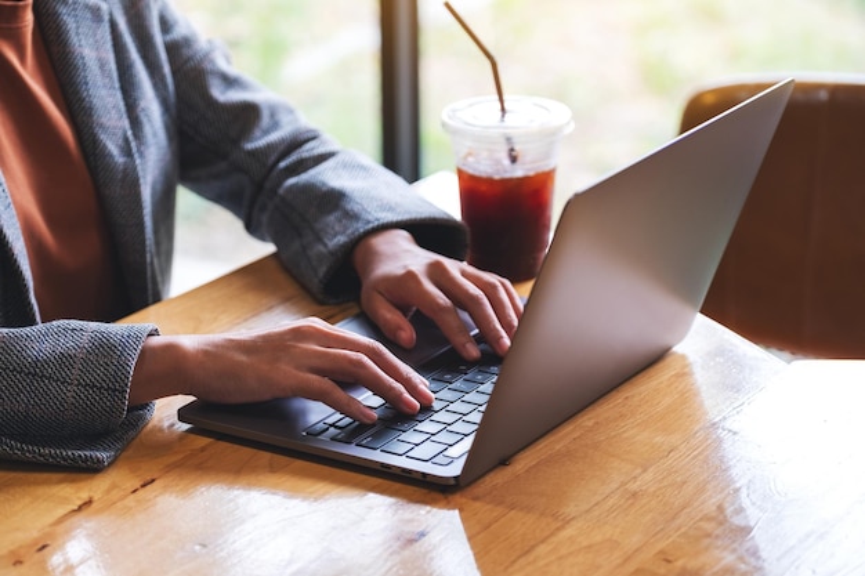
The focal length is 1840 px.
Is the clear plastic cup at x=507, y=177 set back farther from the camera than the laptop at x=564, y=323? Yes.
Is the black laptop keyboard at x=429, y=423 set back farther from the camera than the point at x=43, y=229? No.
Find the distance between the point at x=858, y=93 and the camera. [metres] 1.484 m.
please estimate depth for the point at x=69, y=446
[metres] 1.152 m.
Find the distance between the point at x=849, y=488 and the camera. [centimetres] 110.8 cm.
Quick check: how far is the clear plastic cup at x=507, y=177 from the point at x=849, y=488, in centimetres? 37.8 cm.
